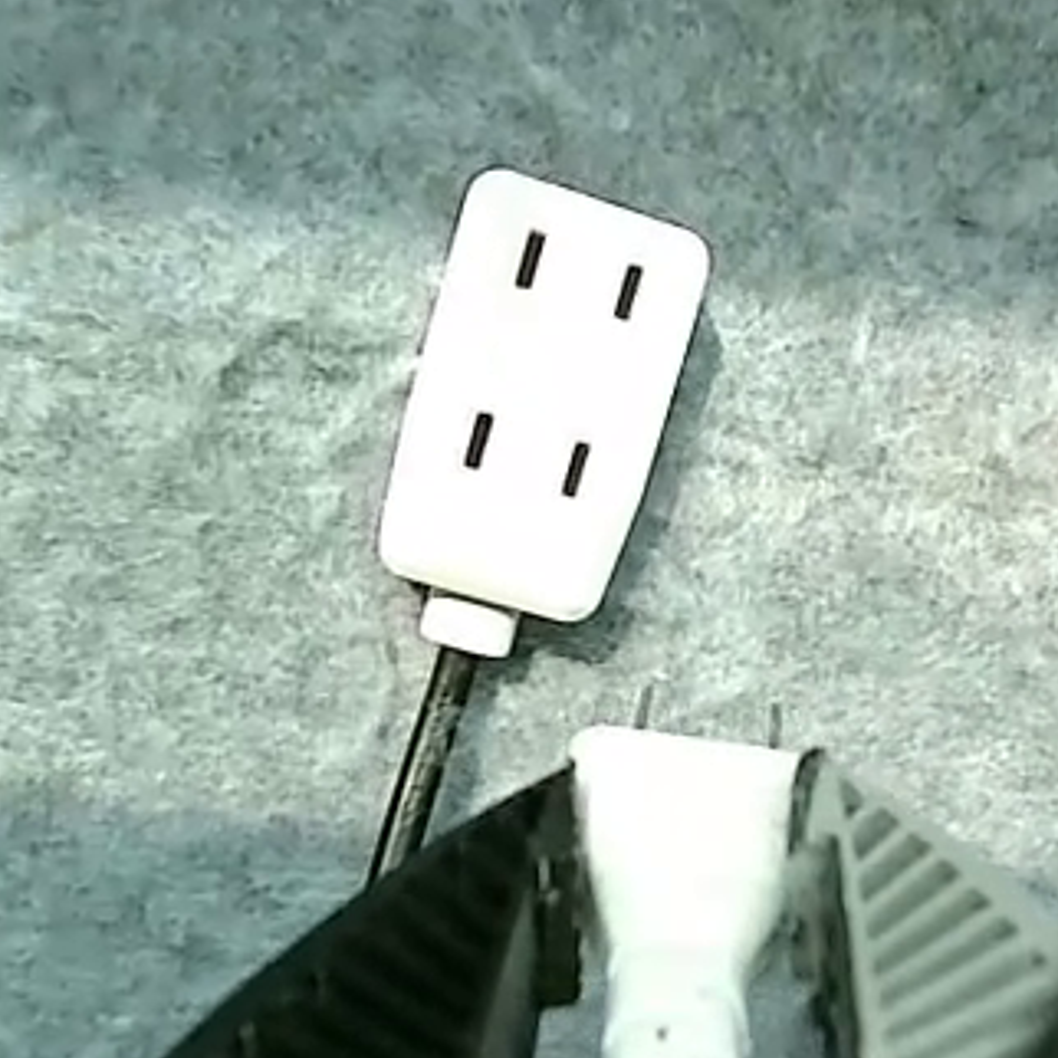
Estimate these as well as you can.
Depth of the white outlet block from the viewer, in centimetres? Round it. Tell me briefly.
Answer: Depth: 20 centimetres.
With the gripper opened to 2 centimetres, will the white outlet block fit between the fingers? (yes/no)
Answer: no
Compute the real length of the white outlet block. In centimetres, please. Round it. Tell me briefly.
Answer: Probably 6 centimetres.
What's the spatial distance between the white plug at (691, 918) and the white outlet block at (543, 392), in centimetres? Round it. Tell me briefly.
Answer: I get 9 centimetres.
